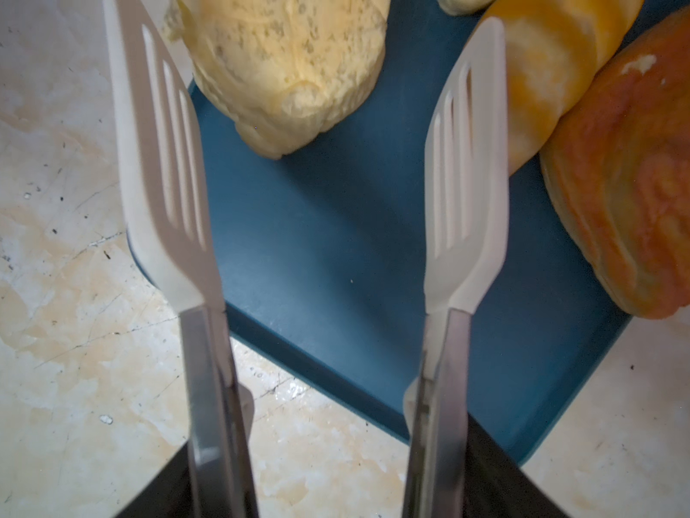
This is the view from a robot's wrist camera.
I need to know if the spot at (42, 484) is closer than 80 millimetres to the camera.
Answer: No
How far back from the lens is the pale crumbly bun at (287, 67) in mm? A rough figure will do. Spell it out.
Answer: One hundred nine millimetres
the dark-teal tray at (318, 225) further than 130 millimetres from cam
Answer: Yes
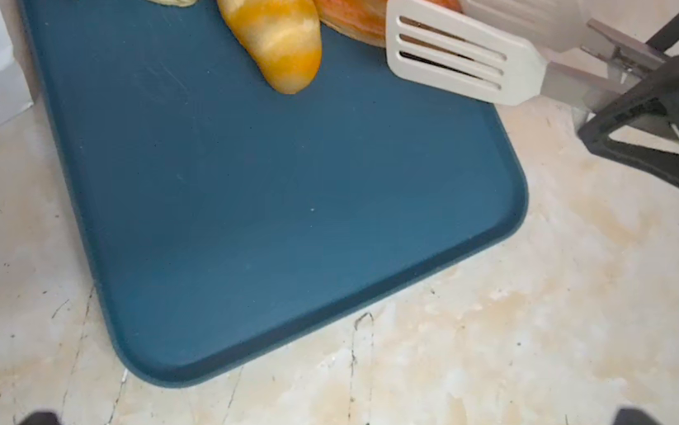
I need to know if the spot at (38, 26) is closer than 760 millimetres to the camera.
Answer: Yes
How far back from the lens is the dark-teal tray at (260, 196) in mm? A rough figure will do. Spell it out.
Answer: Three hundred twenty-six millimetres
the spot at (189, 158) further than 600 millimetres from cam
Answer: No
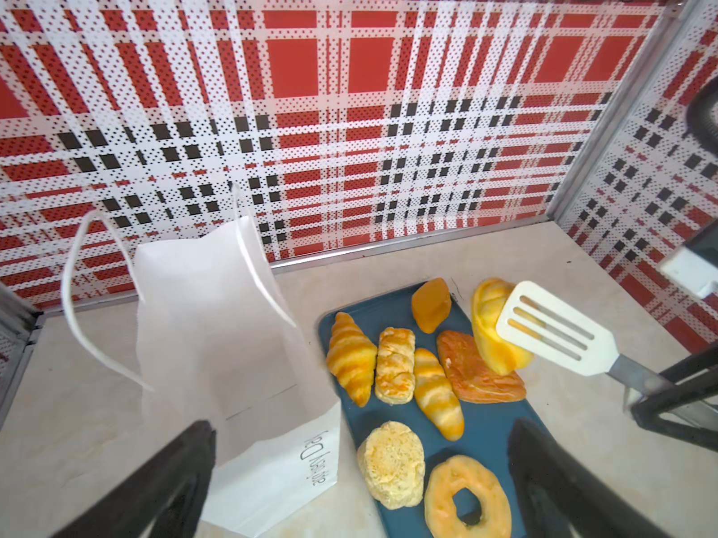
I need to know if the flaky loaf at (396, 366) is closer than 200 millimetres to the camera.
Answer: No
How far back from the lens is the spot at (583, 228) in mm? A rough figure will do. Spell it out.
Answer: Seven hundred seventy-eight millimetres
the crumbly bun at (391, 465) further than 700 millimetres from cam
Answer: No
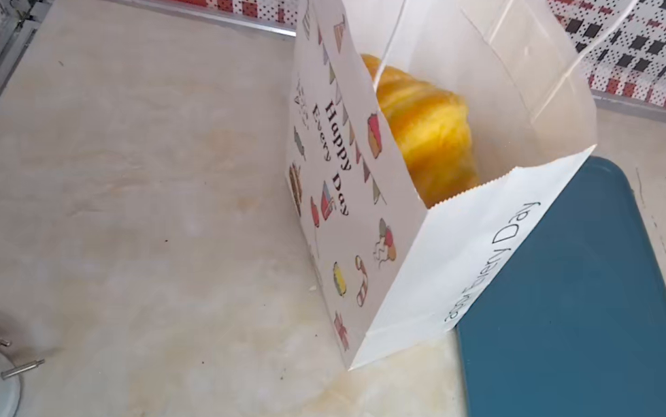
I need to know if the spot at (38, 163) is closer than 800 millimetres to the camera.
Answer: Yes
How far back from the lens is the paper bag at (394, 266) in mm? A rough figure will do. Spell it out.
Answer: Two hundred forty-nine millimetres
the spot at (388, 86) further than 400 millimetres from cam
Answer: No
